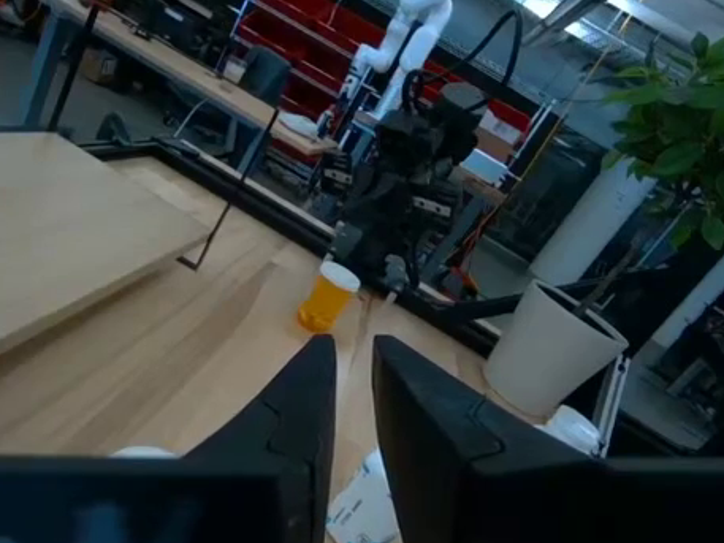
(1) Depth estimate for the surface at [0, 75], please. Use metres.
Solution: 3.16
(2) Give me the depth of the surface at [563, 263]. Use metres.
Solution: 4.20
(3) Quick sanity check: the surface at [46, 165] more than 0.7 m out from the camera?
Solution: no
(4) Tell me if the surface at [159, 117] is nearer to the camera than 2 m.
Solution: no
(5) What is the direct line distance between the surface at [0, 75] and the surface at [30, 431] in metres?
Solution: 3.90
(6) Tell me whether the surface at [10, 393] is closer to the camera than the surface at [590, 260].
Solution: yes
